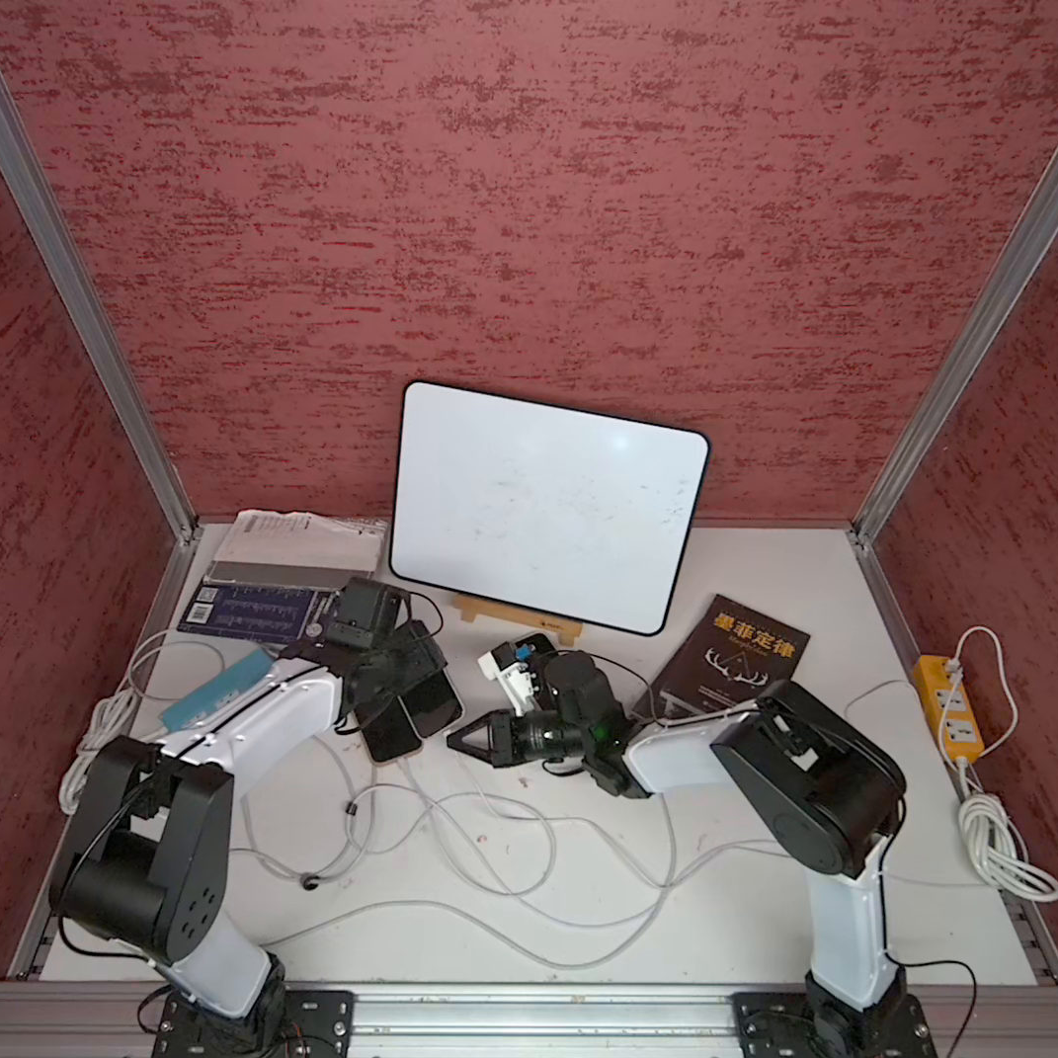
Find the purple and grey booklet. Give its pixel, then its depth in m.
(270, 569), 1.119 m
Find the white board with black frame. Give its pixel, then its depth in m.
(572, 513), 0.982 m
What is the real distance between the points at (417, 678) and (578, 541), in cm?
30.2
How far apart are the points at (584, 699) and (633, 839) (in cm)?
24.2
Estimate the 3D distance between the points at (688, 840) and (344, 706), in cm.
48.6
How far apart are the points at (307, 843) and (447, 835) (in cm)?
17.2
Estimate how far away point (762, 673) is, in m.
1.011
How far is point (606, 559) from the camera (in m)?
0.976
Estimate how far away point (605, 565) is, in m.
0.981
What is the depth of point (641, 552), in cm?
96.6
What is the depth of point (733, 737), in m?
0.562
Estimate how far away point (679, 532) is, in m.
0.959
